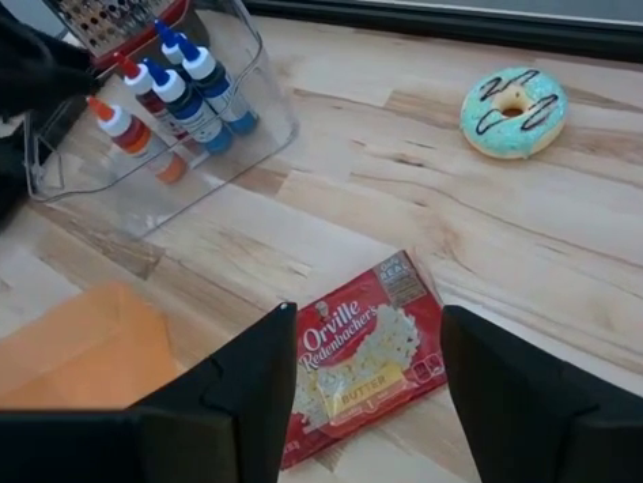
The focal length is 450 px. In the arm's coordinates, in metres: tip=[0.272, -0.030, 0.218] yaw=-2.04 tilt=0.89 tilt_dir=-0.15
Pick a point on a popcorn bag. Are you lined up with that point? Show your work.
Popcorn bag: at (363, 357)
Going straight down, the gripper lands at: (469, 419)
Error right in the picture ≈ -0.070 m
Error up in the picture ≈ 0.044 m
Picture right, in the arm's axes = (cos(yaw), sin(yaw)) = (cos(-2.04), sin(-2.04)) = (-0.452, -0.892)
Picture up, in the arm's axes = (-sin(yaw), cos(yaw)) = (0.892, -0.452)
Move = error right × picture right + error up × picture up = -0.070 × (-0.452, -0.892) + 0.044 × (0.892, -0.452) = (0.071, 0.043) m
Goal = tip + move = (0.272, -0.030) + (0.071, 0.043) = (0.343, 0.013) m
Distance to move = √(0.071² + 0.043²) = 0.083 m
Lined up (within 0.02 m)? 0.083 ≥ 0.02, so no
